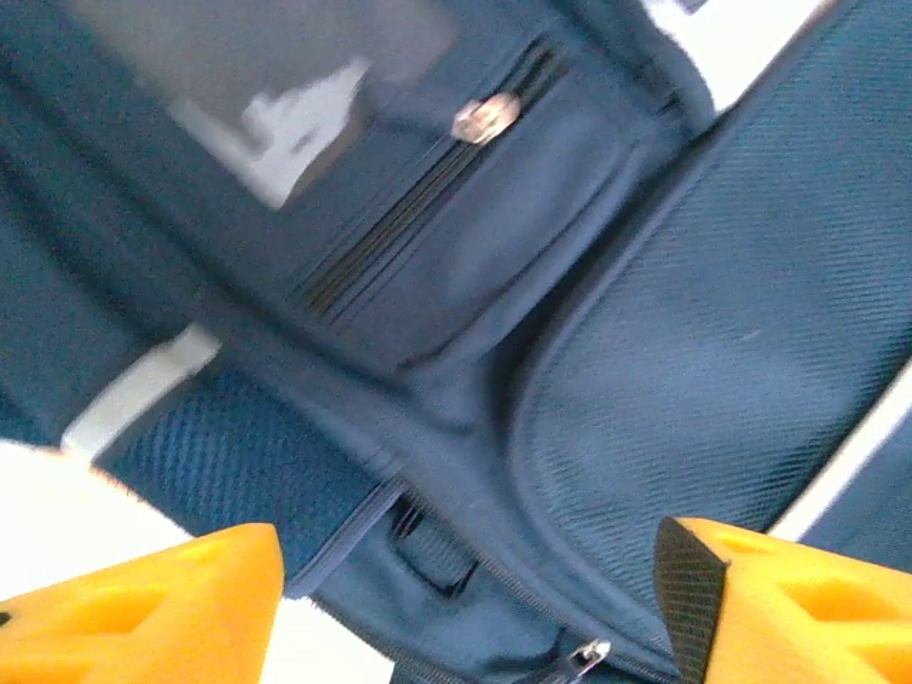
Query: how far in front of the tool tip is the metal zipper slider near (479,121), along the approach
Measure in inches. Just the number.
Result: 4.3
